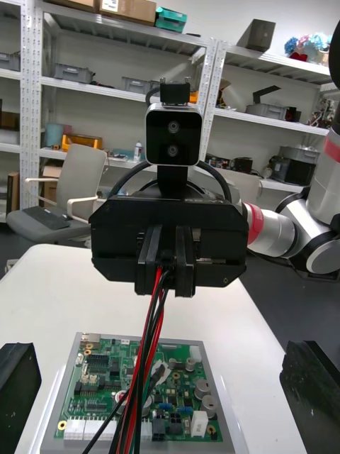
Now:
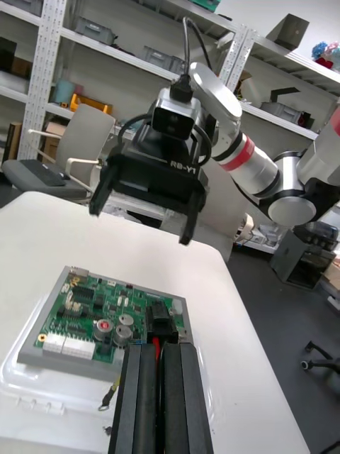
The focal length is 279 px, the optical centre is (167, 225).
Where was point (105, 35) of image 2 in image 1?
[83, 75]
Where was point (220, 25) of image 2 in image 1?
[190, 43]
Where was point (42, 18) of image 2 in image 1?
[21, 72]
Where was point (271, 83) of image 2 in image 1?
[251, 86]
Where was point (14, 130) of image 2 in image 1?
[13, 180]
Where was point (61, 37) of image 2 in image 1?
[43, 85]
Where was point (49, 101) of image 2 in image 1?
[41, 146]
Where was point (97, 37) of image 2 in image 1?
[76, 78]
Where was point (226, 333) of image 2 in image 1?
[253, 359]
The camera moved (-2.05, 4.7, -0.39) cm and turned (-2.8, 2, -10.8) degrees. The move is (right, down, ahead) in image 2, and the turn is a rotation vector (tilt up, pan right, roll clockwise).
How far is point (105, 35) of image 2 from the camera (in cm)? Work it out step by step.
In image 1: (83, 75)
Lens distortion: too large to triangulate
Estimated depth ≈ 202.3 cm
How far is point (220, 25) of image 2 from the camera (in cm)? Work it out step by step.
In image 1: (190, 43)
Lens distortion: too large to triangulate
Estimated depth ≈ 204.6 cm
